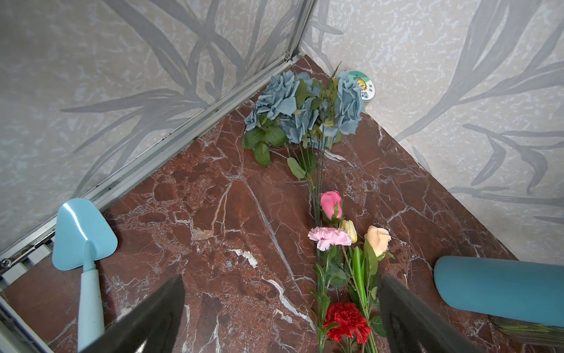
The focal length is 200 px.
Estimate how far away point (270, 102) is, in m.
0.36
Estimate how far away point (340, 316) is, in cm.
32.3
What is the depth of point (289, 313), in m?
0.34
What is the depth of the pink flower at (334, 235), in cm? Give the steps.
Physical size: about 5.6 cm
Opposite edges: (314, 240), (347, 233)
Size in pixels = sqrt((347 - 314)^2 + (240 - 233)^2) = 34 px
Depth = focal length * physical size / size in pixels = 200 * 5.6 / 34 = 32.9 cm
